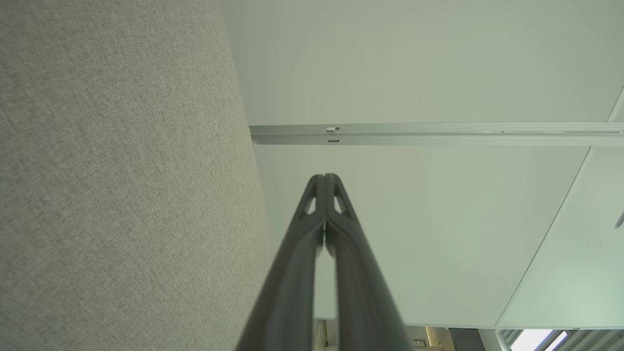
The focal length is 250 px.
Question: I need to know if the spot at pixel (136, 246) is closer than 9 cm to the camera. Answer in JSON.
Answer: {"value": false}

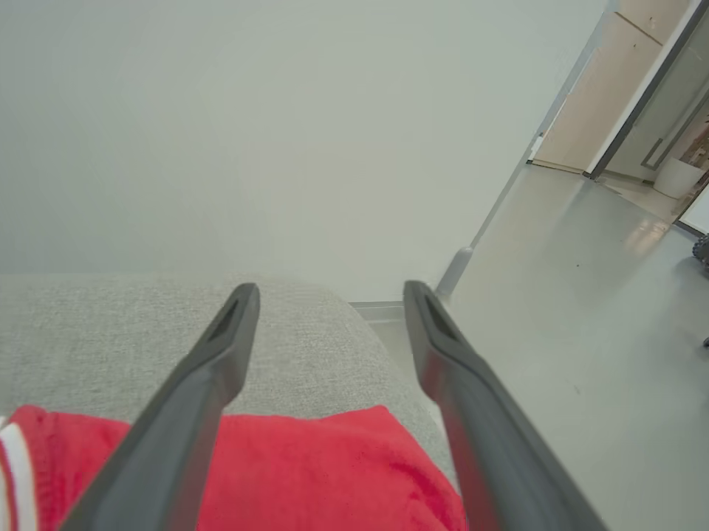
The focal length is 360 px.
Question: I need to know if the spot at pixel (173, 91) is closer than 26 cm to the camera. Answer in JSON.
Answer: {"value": false}

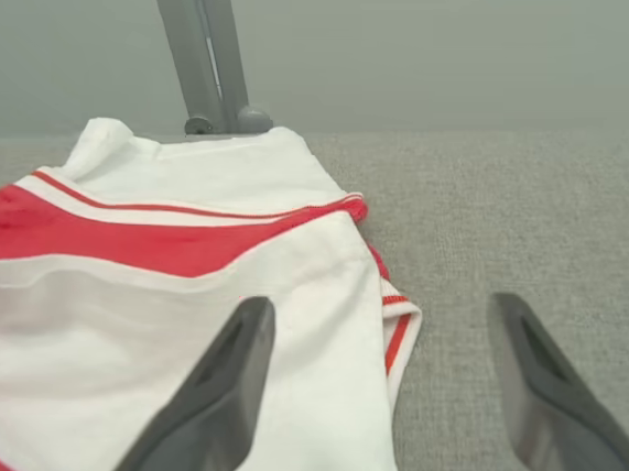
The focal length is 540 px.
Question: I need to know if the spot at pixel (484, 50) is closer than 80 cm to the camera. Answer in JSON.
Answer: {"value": true}

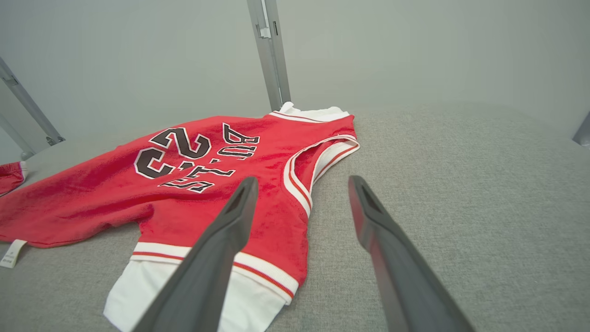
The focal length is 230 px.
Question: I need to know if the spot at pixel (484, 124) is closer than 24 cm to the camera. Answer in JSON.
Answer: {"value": false}

